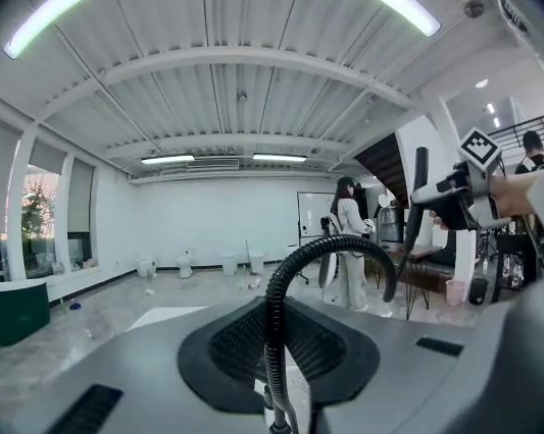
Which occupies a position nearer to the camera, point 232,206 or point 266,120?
point 266,120

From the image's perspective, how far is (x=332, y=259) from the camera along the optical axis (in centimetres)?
155.6

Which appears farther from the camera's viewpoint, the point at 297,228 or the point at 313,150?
the point at 297,228

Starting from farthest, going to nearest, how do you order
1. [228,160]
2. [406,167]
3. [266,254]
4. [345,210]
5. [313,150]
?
[266,254] > [228,160] > [313,150] > [406,167] > [345,210]

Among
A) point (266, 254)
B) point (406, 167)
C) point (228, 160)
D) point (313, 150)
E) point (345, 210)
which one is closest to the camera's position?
point (345, 210)

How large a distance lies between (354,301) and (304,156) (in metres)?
2.924

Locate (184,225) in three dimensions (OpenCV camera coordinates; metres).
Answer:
(-2.398, 0.222, 3.870)

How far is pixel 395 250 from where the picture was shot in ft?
4.762

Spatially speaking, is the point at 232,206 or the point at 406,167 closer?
the point at 406,167

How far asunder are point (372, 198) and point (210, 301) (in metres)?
5.786

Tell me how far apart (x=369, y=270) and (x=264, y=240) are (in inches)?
107.61

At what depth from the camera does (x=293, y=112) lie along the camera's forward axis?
2.287 meters

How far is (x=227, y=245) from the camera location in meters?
4.076

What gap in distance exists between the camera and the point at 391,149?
273.8 centimetres

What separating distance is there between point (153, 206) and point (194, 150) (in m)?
2.045

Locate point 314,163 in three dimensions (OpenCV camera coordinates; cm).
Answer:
(126.7, -159.8, 436.6)

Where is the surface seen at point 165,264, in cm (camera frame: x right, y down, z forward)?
(-295.7, 130.0, 366.9)

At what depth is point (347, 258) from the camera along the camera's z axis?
1611 millimetres

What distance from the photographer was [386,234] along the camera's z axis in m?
3.448

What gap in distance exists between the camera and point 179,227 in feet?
12.578

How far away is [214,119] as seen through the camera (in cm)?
230.0

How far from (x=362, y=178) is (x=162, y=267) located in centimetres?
694.1

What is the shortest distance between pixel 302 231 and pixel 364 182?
3826 mm
